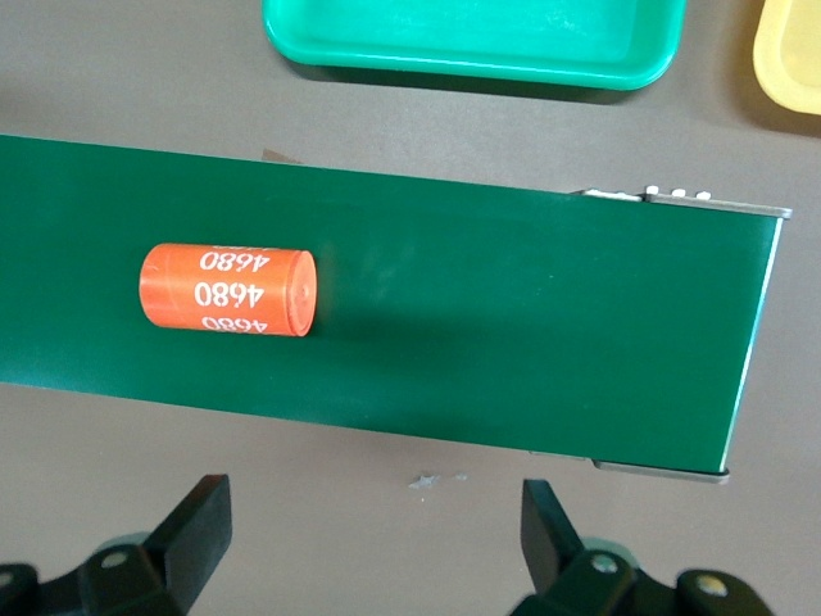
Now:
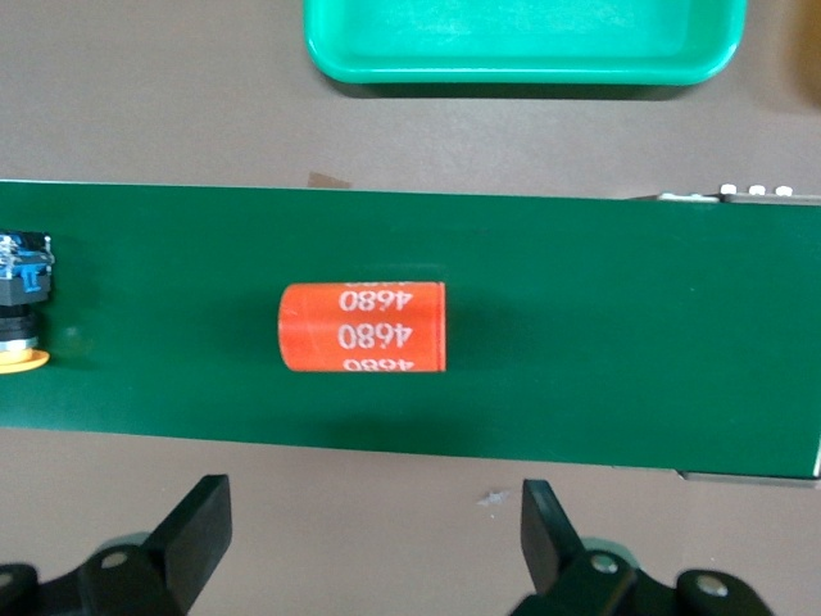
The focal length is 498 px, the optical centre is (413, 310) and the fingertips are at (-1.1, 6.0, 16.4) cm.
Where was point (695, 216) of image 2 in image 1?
[614, 212]
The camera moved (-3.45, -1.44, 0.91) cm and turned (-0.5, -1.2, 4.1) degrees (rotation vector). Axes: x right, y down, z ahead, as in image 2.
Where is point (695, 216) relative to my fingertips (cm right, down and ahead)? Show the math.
Same point in image 1: (614, 212)
Lens distortion: small
Corrected for the turn = (614, 212) rotated by (0.5, 1.2, -4.1) degrees = (619, 192)
Shift in x = 619 − 695 = -76 px
Pixels from centre = 619 − 413 = 206 px
Depth = (focal length × move right − pixels from centre × move ahead) / shift = (498 × (-3.45) − 206 × 0.91) / (-76) = (-1718.1 − 187.46) / (-76) = -1905.56 / (-76) = 25.1 cm
Right of the camera ≈ 14.4 cm
Down from the camera ≈ -4.8 cm
From the fingertips = (right, down, depth) − fingertips = (14.4, -4.8, 25.1) − (-1.1, 6.0, 16.4) = (15.5, -10.8, 8.7) cm
If I closed now, would that point be between the fingertips? no
